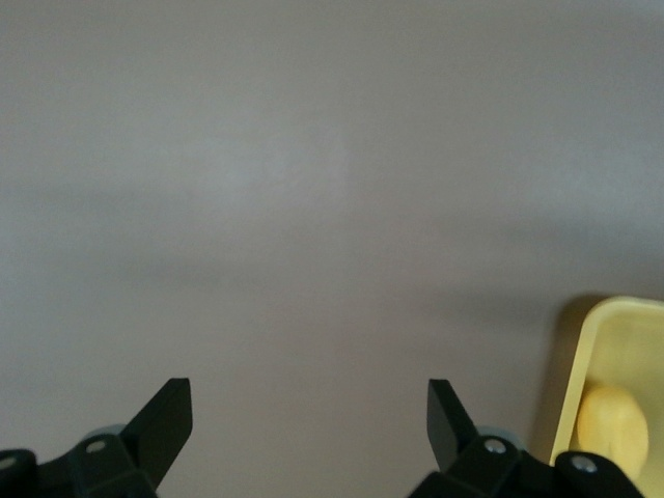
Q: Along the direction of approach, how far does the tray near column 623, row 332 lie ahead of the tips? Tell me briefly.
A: Around 0.250m forward.
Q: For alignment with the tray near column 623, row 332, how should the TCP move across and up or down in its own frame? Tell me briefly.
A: You'd move 0.310m right and 0.042m down.
